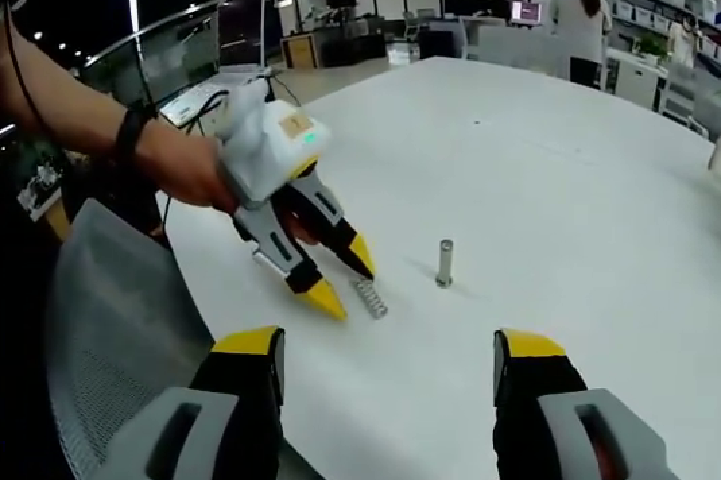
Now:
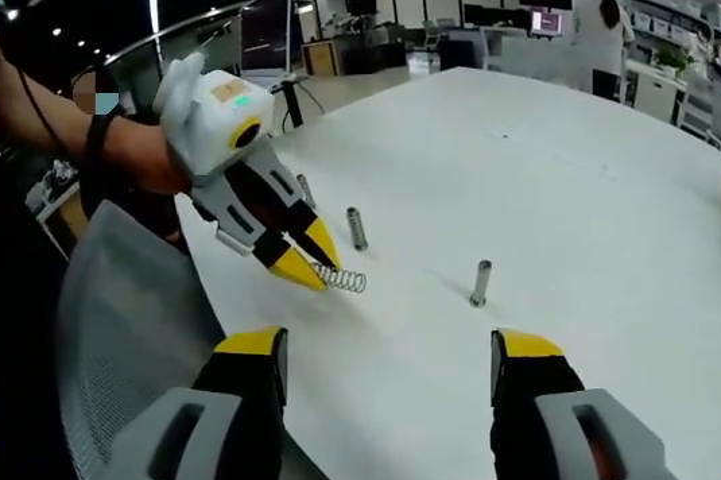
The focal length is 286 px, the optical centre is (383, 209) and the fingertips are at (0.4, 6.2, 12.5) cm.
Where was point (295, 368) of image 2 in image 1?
[291, 367]
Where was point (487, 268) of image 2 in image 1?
[449, 248]
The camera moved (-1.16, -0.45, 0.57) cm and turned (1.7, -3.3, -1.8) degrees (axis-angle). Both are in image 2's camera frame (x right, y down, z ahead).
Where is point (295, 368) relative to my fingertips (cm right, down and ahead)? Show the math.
Match in image 1: (291, 367)
Lens distortion: too large to triangulate
Depth: about 23.1 cm
Right of the camera: about -8.2 cm
Down from the camera: about 15.0 cm
Offset = (right, down, depth) - fingertips = (-8.2, 15.0, 23.1) - (0.4, 6.2, 12.5) = (-8.6, 8.8, 10.6) cm
Between the fingers? no
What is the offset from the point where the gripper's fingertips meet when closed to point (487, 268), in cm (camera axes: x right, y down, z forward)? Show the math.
Match in image 1: (449, 248)
Lens distortion: too large to triangulate
Depth: about 23.0 cm
Right of the camera: about 8.9 cm
Down from the camera: about 5.1 cm
Offset = (right, down, depth) - fingertips = (8.9, 5.1, 23.0) - (0.4, 6.2, 12.5) = (8.5, -1.1, 10.5) cm
Between the fingers? no
